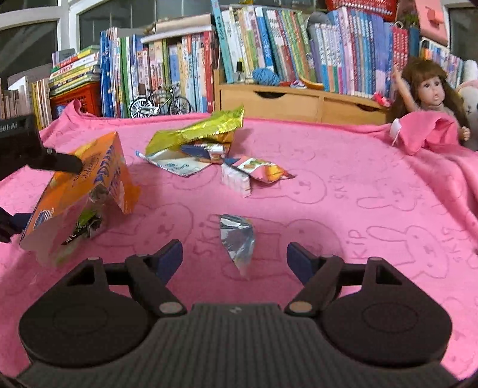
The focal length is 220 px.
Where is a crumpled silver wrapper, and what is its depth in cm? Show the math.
Pixel: (237, 238)
Edge pixels: (223, 245), (254, 244)
Span in the image = sqrt((254 - 223)^2 + (245 - 244)^2) = 31 px
Physical span ≈ 2.7 cm
Depth = focal length * physical span / span in the image = 220 * 2.7 / 31 = 19.2 cm
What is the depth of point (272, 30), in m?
0.436
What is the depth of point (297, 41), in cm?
43.8
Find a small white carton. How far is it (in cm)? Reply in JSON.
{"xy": [235, 180], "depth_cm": 23.8}
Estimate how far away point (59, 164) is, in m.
0.144
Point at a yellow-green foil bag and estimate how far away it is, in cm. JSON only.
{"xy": [197, 131], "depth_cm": 25.8}
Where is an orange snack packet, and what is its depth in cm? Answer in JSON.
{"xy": [263, 171], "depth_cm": 24.1}
